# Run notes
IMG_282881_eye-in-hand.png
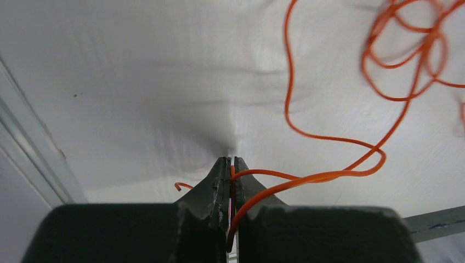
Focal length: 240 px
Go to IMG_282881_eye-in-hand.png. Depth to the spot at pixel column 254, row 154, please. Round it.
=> 0.16 m
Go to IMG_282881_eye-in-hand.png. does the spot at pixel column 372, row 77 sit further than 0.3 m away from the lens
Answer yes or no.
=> No
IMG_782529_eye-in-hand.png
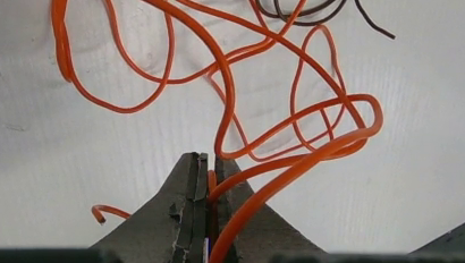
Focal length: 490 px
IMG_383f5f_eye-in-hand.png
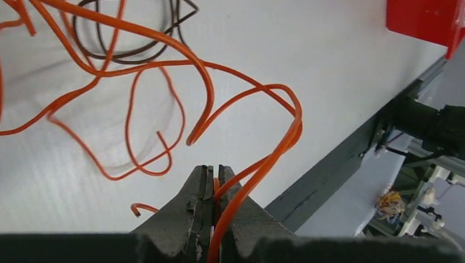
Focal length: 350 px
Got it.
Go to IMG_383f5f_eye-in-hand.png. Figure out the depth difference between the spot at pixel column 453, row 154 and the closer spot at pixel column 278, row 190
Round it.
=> 0.19 m
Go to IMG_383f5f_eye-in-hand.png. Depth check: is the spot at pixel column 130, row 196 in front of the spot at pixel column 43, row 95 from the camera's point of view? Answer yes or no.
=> No
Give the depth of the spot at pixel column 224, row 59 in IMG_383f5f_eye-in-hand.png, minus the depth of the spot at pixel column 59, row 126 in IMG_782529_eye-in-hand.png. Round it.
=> 0.04 m
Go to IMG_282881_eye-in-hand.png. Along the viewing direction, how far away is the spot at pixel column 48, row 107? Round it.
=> 0.10 m
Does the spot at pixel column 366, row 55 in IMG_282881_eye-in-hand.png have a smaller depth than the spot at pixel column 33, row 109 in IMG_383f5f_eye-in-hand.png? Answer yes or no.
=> Yes
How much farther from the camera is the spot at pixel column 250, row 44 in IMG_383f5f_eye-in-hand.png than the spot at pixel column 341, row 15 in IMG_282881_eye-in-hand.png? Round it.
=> 0.14 m
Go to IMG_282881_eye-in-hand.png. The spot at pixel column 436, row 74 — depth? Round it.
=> 0.14 m
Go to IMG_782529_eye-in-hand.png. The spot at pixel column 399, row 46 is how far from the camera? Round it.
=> 0.27 m
